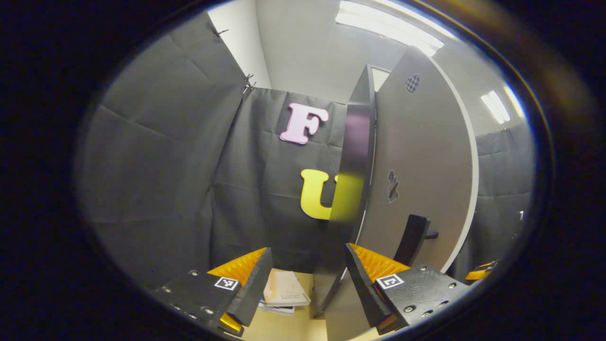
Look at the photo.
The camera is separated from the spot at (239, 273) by 0.075m.
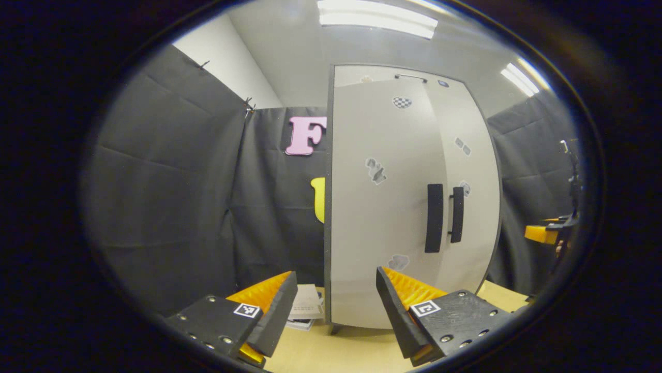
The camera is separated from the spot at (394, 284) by 0.097m.
